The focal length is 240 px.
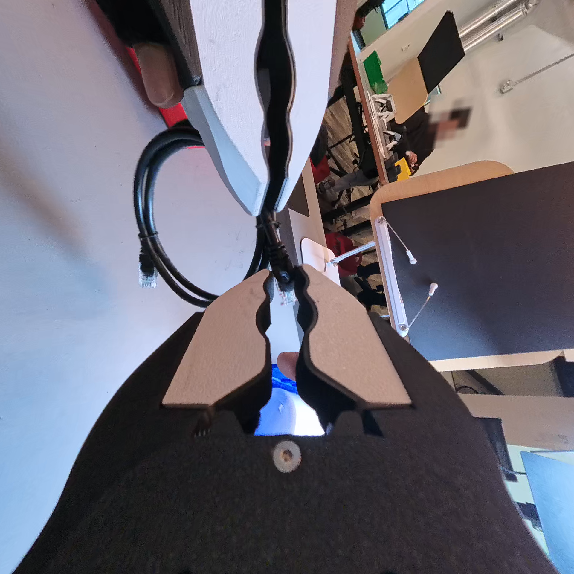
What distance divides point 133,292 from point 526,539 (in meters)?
0.27

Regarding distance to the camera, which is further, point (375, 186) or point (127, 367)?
point (375, 186)

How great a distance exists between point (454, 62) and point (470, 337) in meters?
1.84

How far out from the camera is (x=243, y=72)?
0.09m

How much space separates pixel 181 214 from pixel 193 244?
0.123ft

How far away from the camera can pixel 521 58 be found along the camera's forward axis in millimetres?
3404

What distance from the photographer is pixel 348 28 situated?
4.13 inches

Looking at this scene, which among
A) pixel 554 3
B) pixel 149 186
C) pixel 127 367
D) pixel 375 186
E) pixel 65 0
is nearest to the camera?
pixel 149 186

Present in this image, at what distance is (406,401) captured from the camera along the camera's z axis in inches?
2.50

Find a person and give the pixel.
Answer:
(407, 136)

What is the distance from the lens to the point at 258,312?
9.5 cm

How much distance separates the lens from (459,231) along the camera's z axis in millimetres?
410

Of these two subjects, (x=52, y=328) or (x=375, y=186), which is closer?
(x=52, y=328)

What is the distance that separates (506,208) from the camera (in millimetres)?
399

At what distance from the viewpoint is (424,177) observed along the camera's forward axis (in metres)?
0.44

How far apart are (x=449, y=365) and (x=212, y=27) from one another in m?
0.47

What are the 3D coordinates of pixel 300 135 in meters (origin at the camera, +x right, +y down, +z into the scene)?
(0.006, -0.071, 0.112)

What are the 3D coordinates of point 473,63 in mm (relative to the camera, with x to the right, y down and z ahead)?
(2875, -3457, 3720)
